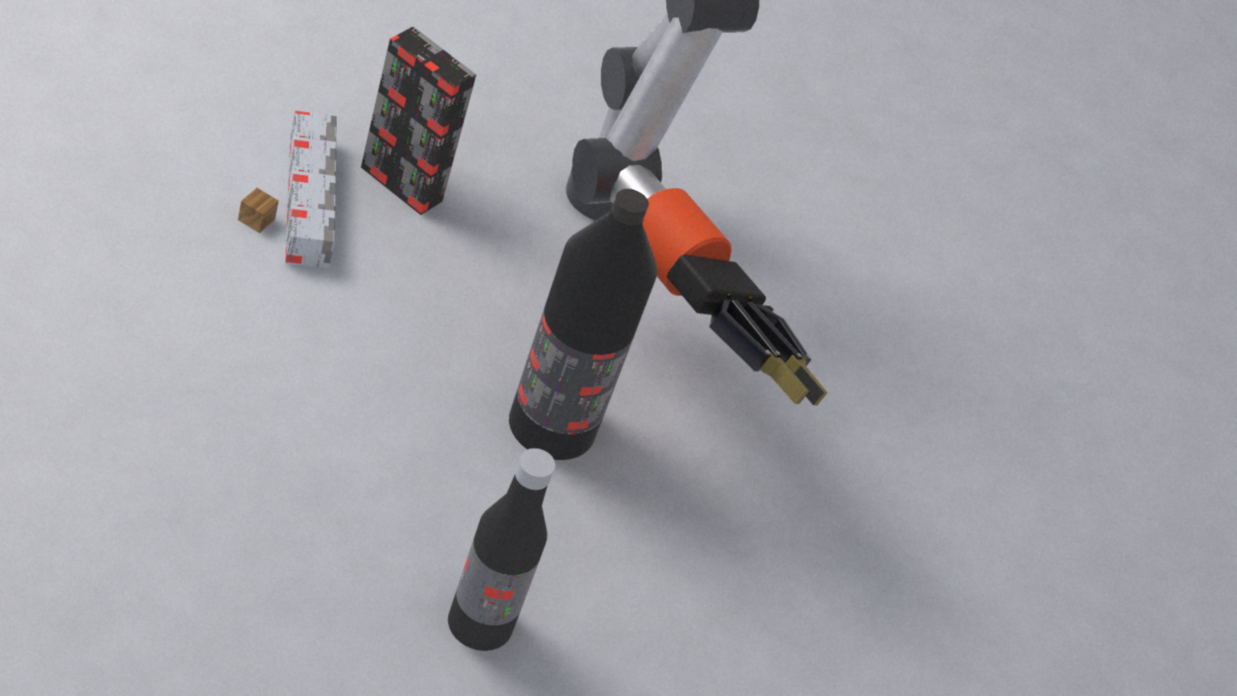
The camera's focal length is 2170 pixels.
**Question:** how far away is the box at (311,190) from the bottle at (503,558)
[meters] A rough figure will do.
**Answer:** 0.5 m

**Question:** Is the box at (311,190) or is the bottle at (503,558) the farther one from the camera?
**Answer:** the box

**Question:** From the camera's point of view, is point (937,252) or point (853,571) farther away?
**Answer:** point (937,252)

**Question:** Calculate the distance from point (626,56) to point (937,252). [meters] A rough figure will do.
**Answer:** 0.5 m

